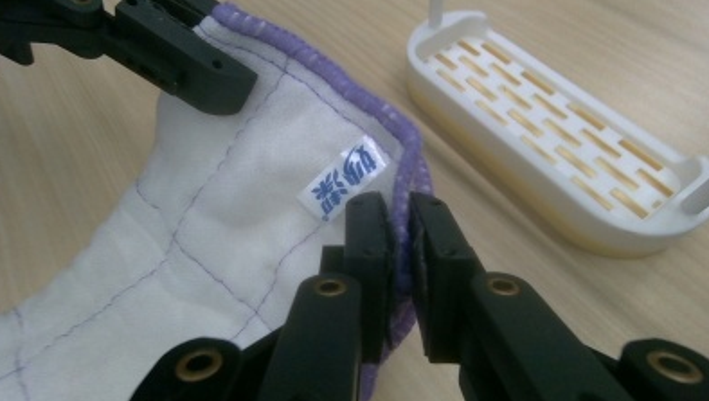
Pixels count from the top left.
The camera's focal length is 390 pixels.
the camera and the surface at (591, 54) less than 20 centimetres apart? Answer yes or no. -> no
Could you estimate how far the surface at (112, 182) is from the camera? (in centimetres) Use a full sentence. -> In camera coordinates, the surface at (112, 182) has a depth of 22 centimetres.
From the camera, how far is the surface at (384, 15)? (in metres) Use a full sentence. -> In camera coordinates, the surface at (384, 15) has a depth of 0.27 metres.
